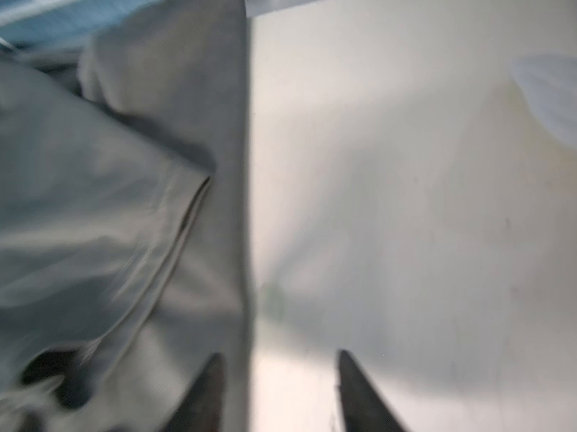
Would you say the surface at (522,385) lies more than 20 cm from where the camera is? No.
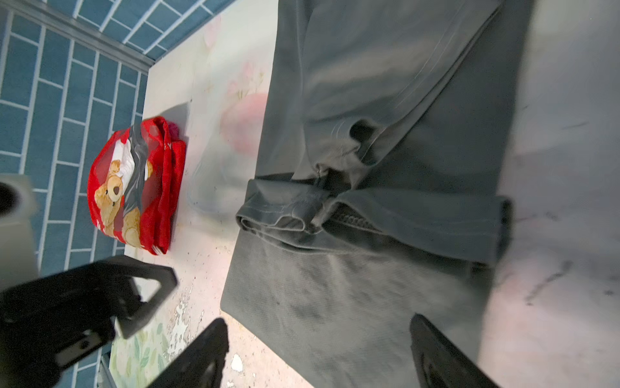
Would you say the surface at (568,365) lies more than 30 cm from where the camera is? No.
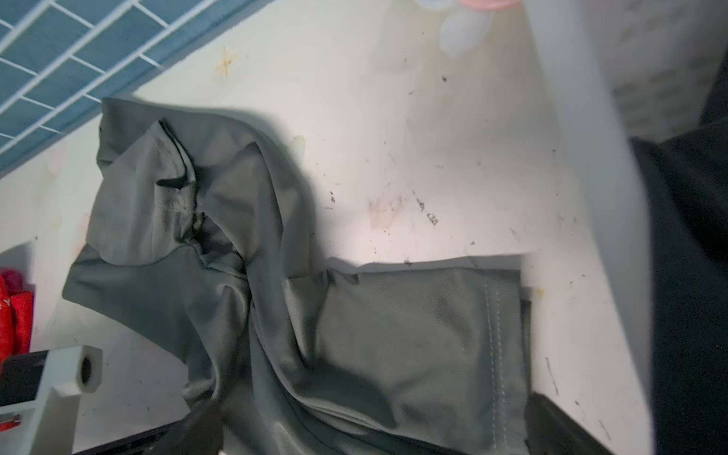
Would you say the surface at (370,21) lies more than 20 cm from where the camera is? Yes.
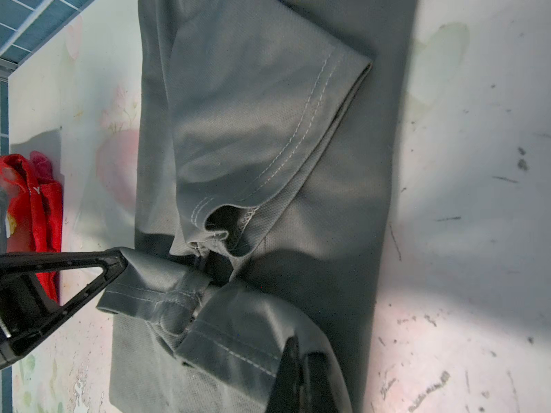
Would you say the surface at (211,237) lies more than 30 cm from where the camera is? No.
